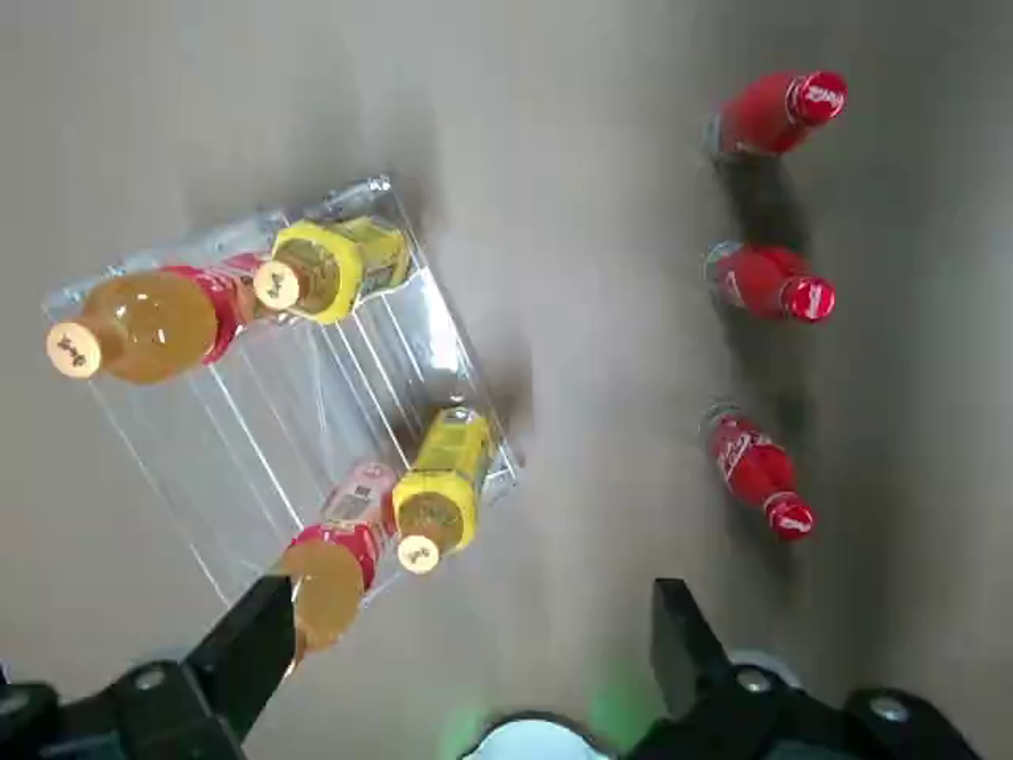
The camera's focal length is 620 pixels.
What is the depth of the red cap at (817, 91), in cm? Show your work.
Physical size ~ 2.9 cm
Endpoints: (817, 72), (817, 125)
Size in pixels = 125 - 72 = 53 px
Depth = focal length * physical size / size in pixels = 620 * 2.9 / 53 = 33.9 cm
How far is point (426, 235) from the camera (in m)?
0.564
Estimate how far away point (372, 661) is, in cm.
71.3
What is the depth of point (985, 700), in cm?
65.3
